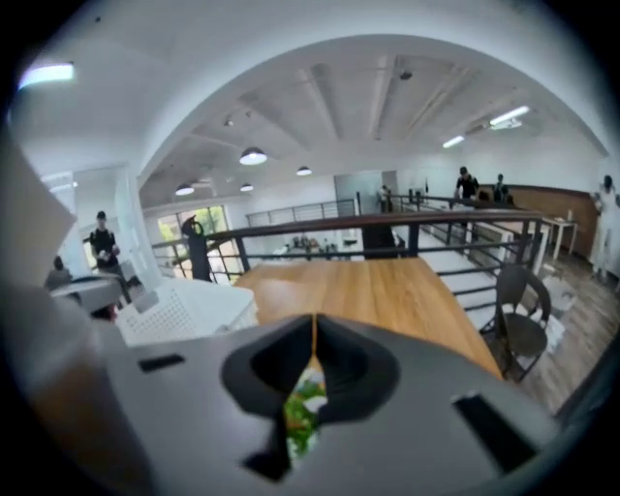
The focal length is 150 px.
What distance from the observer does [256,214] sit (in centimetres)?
725.0

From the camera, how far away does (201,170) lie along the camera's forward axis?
4.465m

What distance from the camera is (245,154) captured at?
2.350 meters

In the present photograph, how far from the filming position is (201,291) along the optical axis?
1.028 feet

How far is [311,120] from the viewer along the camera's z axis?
3.813m

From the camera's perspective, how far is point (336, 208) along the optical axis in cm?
660.1

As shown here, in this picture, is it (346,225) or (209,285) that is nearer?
(209,285)

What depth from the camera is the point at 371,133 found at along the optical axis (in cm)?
438.5

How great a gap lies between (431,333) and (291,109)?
4.960m

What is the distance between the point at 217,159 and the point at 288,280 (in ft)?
19.734

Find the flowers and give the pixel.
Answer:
(301, 412)

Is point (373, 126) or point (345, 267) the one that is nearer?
point (345, 267)

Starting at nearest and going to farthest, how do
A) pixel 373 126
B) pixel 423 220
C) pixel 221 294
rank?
pixel 221 294
pixel 423 220
pixel 373 126

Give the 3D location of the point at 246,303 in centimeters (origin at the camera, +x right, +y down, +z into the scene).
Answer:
(-11.5, 10.3, 22.6)

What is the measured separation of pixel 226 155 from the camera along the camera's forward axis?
4341 millimetres

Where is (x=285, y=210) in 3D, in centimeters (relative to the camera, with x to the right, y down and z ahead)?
(-140.7, -164.5, 698.2)

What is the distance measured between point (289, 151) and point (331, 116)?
8.183ft

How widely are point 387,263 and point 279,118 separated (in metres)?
4.938
